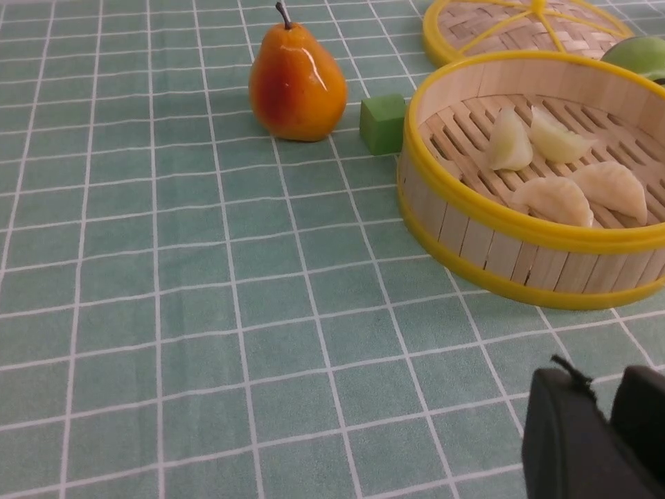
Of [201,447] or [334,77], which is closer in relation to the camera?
[201,447]

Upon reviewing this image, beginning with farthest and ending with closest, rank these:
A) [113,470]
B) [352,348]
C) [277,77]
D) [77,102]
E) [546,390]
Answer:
1. [77,102]
2. [277,77]
3. [352,348]
4. [113,470]
5. [546,390]

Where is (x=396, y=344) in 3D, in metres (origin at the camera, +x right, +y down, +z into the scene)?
(0.040, 0.060, 0.389)

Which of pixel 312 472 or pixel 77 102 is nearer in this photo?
pixel 312 472

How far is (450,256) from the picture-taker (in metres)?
0.425

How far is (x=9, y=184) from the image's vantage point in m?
0.482

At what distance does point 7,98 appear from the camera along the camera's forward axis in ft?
1.849

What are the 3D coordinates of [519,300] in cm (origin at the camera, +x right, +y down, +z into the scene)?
(12.6, 3.4, 41.6)

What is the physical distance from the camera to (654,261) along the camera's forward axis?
15.53 inches

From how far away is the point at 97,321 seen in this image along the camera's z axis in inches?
15.48

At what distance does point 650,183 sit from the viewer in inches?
17.94

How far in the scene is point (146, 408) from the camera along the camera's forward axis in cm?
35.2

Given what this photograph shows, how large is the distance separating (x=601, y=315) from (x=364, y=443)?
188 millimetres

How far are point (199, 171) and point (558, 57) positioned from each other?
306 millimetres

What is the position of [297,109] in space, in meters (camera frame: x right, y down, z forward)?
(-0.027, -0.110, 0.496)

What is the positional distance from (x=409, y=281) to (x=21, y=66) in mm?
431

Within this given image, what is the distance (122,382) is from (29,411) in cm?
4.9

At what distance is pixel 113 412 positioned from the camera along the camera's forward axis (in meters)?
0.350

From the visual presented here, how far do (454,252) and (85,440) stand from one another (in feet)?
0.822

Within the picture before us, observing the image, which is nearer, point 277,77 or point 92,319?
point 92,319

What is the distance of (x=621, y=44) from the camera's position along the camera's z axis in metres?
0.545

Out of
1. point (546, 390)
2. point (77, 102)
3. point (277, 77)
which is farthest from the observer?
point (77, 102)

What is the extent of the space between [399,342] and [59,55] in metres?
0.453
